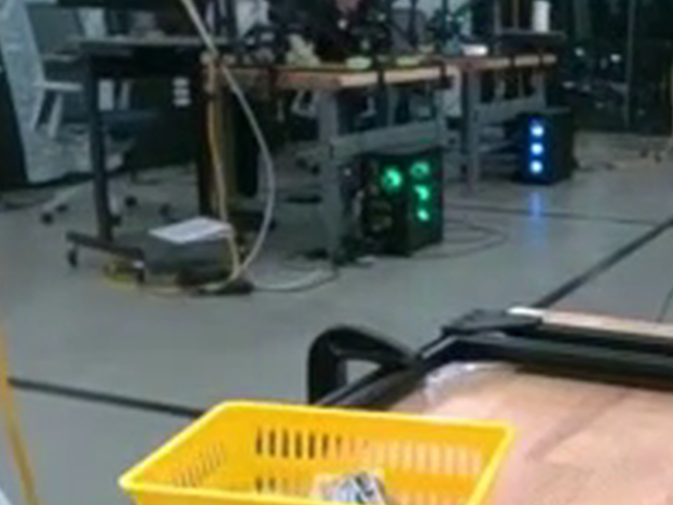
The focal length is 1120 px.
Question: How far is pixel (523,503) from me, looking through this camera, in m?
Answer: 0.572 metres

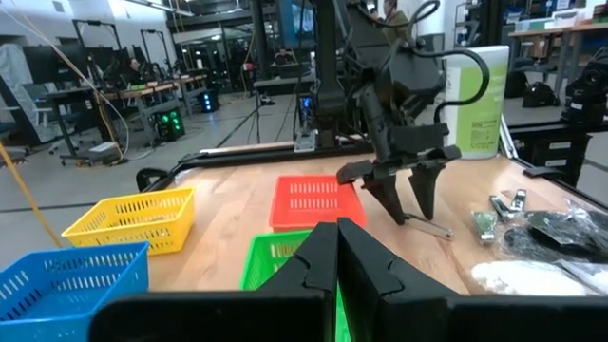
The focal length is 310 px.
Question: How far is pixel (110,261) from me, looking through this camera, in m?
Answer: 0.358 metres

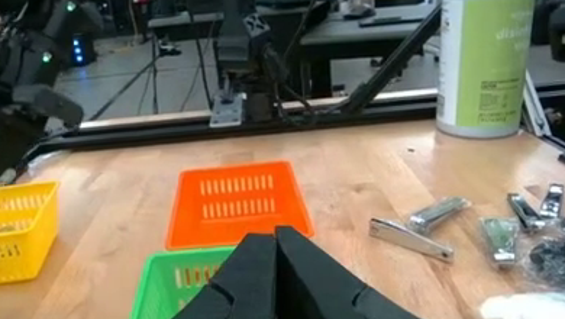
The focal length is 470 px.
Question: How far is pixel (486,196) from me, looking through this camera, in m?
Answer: 0.509 metres

